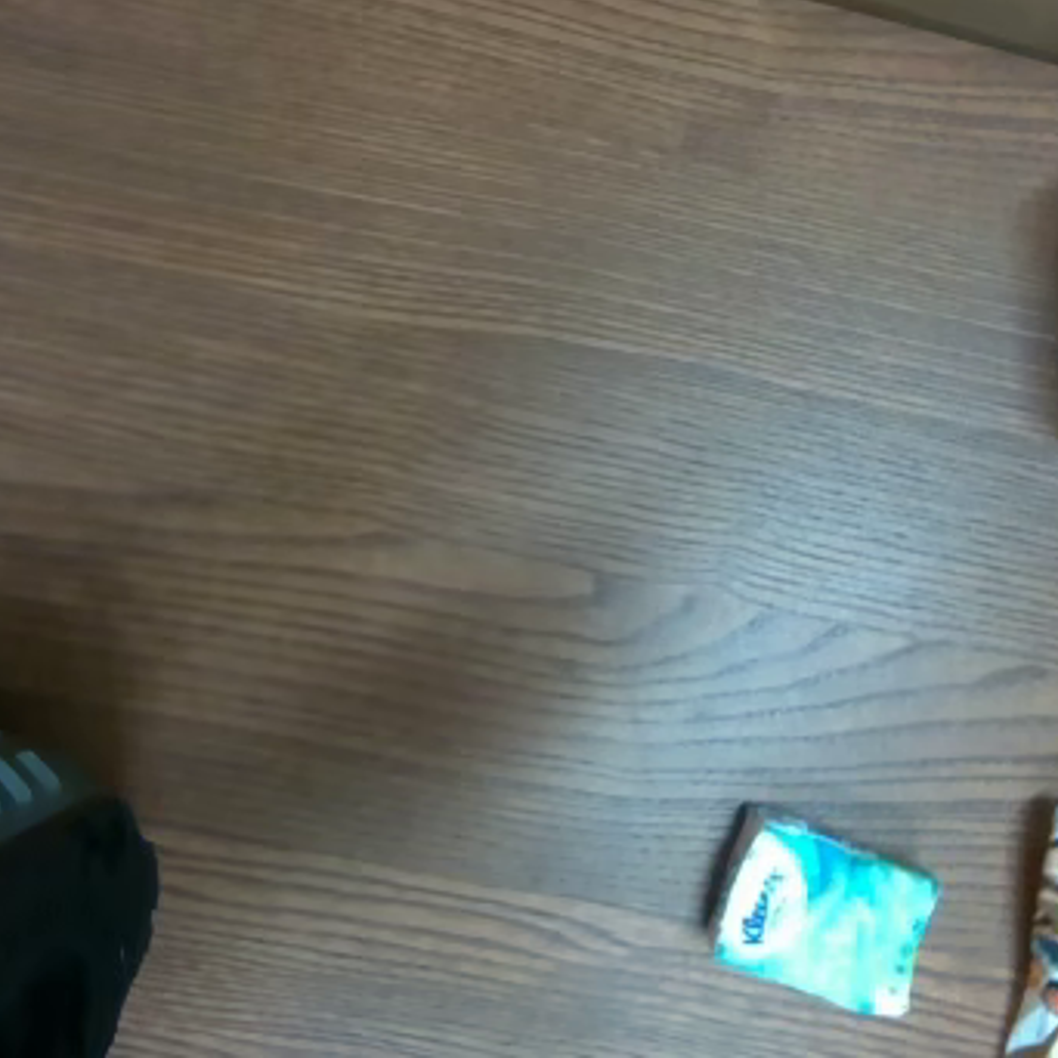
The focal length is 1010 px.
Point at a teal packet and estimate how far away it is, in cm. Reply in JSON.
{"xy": [827, 907], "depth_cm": 36.5}
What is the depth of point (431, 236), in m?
0.396
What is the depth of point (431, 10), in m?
0.405
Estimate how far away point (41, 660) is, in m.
0.367
